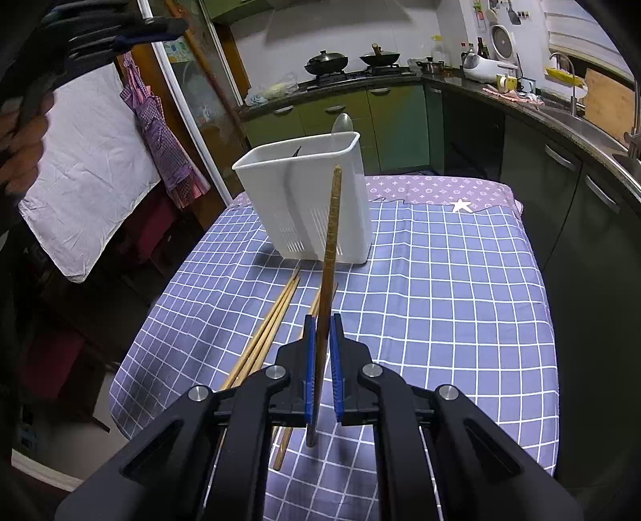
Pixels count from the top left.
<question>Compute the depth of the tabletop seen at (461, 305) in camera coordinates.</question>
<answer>Roughly 24.0 centimetres.</answer>
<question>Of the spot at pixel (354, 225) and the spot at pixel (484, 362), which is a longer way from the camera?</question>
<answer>It's the spot at pixel (354, 225).</answer>
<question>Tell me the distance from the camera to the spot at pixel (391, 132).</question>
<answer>Roughly 148.4 centimetres.</answer>
